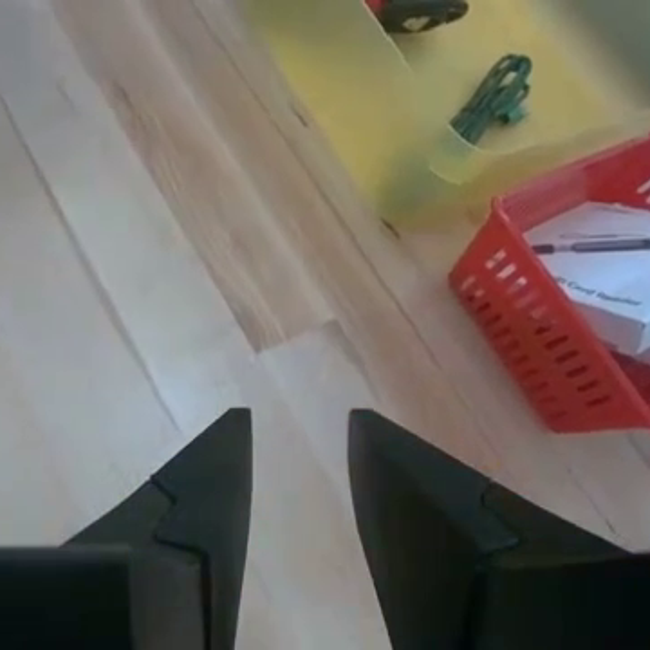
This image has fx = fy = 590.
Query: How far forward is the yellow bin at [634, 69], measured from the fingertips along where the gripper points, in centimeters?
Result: It's 33.9 cm.
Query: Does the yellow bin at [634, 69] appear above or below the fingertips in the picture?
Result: The yellow bin at [634, 69] appears above the fingertips in the picture.
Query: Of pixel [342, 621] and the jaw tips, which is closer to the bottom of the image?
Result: Pixel [342, 621] is nearer the bottom of the image than the jaw tips.
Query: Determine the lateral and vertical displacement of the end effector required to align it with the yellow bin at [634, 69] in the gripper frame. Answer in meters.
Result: It's 0.255 m to the right and 0.082 m up in the gripper's frame.
